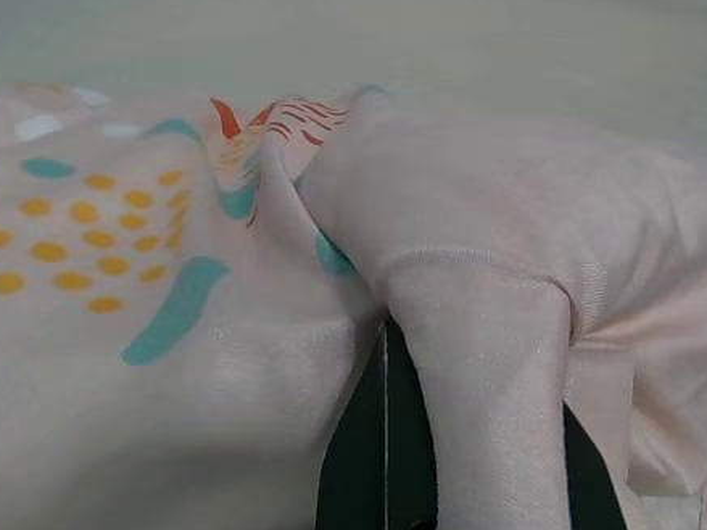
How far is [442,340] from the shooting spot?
0.08 metres

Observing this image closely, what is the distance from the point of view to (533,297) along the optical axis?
0.08 m

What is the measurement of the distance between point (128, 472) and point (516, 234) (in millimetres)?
67

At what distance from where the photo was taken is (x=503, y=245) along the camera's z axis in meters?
0.09

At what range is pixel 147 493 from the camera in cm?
9.6

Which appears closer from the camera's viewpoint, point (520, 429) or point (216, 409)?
point (520, 429)

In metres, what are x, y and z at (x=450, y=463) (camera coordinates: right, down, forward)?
(0.010, 0.021, 0.070)

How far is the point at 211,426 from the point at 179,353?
0.055 ft

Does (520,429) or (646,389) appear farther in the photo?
(646,389)

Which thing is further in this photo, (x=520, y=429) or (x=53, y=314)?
(x=53, y=314)

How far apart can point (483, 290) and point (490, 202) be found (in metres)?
0.03

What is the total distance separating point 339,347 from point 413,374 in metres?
0.03

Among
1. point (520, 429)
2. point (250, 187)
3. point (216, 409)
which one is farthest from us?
point (250, 187)

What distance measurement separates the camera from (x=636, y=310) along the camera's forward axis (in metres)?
0.12

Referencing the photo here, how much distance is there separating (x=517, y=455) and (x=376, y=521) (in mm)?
16

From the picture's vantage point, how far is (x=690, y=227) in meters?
0.11

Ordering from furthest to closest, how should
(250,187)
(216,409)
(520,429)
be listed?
(250,187) > (216,409) > (520,429)

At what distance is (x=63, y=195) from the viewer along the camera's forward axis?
0.15 meters

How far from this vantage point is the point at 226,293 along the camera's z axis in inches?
4.87

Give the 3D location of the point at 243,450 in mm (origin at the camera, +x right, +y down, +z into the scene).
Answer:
(-15, 26, 95)

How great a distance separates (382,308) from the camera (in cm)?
10.3

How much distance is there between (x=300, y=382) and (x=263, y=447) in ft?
0.04

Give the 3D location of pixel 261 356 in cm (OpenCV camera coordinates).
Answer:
(-1.5, 1.5, 10.6)
